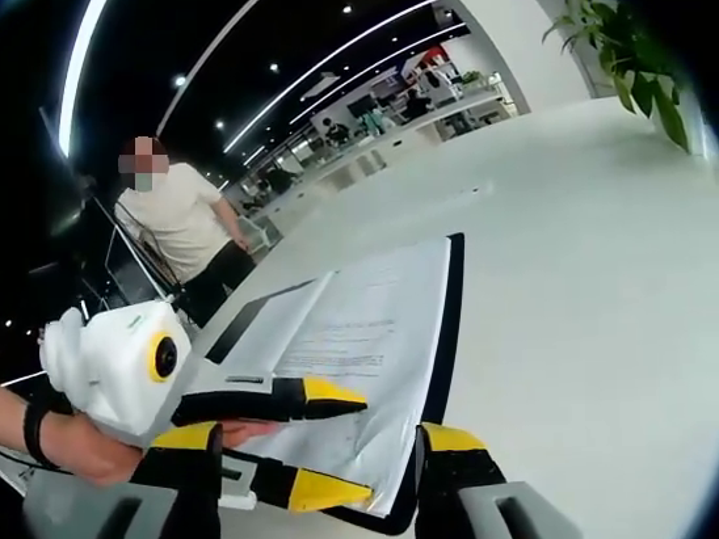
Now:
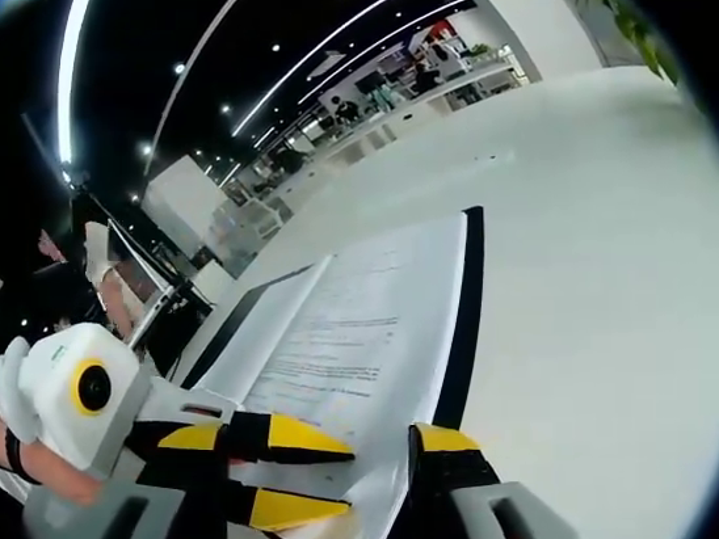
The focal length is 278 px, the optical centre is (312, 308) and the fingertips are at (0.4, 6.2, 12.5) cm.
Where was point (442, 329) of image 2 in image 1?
[430, 331]
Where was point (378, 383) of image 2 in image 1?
[384, 367]
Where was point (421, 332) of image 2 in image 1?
[415, 331]
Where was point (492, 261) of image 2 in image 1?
[470, 278]
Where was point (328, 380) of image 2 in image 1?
[341, 368]
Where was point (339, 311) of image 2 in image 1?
[344, 316]
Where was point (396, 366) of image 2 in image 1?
[397, 355]
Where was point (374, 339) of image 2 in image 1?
[377, 335]
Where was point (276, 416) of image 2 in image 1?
[308, 380]
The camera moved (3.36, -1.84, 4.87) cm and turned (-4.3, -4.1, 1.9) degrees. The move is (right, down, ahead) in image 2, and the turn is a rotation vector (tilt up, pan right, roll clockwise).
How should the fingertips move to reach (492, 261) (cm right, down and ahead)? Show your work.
Same point in image 1: (470, 278)
Lens distortion: too large to triangulate
Estimated depth ≈ 17.4 cm
Right of the camera ≈ 13.5 cm
Down from the camera ≈ -3.5 cm
Offset = (right, down, depth) - fingertips = (13.5, -3.5, 17.4) - (0.4, 6.2, 12.5) = (13.1, -9.7, 4.9) cm
Would closing now pinch that exact spot? no
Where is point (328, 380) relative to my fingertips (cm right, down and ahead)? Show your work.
Same point in image 1: (341, 368)
Lens distortion: small
With the camera's turn undone = (341, 368) rotated by (4.3, 4.1, -1.9) degrees = (362, 346)
Shift in x = 362 - 328 = 34 px
Pixels from centre = 362 - 312 = 50 px
Depth = (focal length × move right - pixels from centre × move ahead) / shift = (278 × 3.36 - 50 × 4.87) / 34 = (934.08 - 243.5) / 34 = 690.58 / 34 = 20.3 cm
Right of the camera = (x - centre x) × depth / focal length = (328 - 312) × 20.3 / 278 = 1.2 cm
Down from the camera = (y - centre y) × depth / focal length = (380 - 308) × 20.3 / 278 = 5.3 cm
Offset = (right, down, depth) - fingertips = (1.2, 5.3, 20.3) - (0.4, 6.2, 12.5) = (0.8, -0.9, 7.8) cm
Would closing now pinch that exact spot? no
